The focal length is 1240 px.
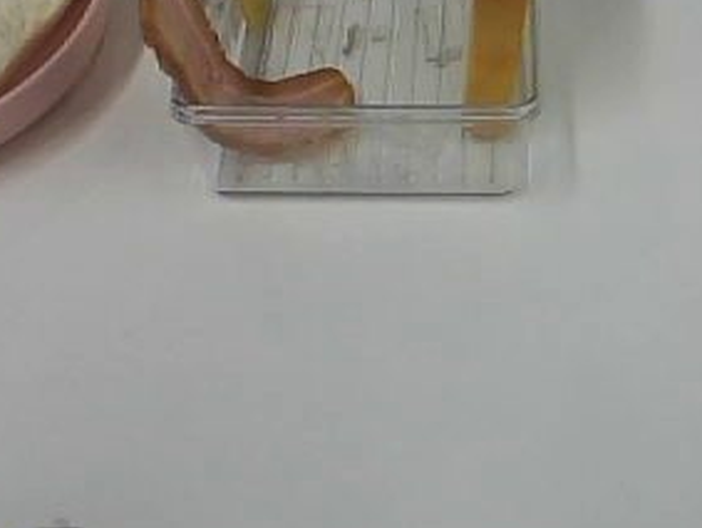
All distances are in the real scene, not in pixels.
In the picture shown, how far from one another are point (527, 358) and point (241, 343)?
0.100 m

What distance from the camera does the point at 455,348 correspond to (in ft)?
1.408

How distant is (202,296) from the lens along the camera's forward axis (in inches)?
17.91

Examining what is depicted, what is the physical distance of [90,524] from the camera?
1.308 feet

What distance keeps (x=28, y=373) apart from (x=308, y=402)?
0.099m

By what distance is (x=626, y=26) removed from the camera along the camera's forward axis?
53.0cm

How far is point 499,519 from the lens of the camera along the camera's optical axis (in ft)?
1.263

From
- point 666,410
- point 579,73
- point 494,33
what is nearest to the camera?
point 666,410

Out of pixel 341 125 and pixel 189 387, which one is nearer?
pixel 189 387

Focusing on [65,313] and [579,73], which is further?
[579,73]

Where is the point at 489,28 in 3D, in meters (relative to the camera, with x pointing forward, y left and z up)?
(0.447, -0.050, 0.085)

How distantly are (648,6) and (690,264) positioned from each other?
0.147m

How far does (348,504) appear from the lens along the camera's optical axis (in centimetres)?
39.4

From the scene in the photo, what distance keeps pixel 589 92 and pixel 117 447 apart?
23.6 centimetres

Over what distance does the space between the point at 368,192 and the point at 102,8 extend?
0.472ft

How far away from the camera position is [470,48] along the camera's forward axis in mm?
455

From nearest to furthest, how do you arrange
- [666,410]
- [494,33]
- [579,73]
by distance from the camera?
[666,410] < [494,33] < [579,73]

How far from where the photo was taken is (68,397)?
43.0 cm

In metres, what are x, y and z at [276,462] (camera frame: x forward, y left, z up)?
(0.406, 0.024, -0.065)

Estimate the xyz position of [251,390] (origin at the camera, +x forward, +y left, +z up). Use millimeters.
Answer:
(426, 34, -43)

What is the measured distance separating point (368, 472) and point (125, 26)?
0.836ft

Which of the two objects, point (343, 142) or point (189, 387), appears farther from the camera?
point (343, 142)

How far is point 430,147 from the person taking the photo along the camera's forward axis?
466mm
